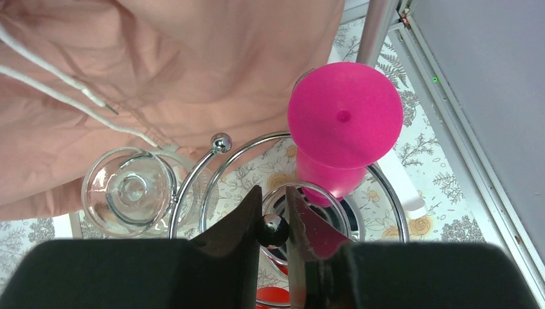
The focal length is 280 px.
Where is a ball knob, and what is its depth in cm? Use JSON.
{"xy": [271, 226], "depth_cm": 10.9}
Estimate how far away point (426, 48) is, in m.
0.48
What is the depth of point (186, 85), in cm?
28.8
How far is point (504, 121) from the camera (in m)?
0.38
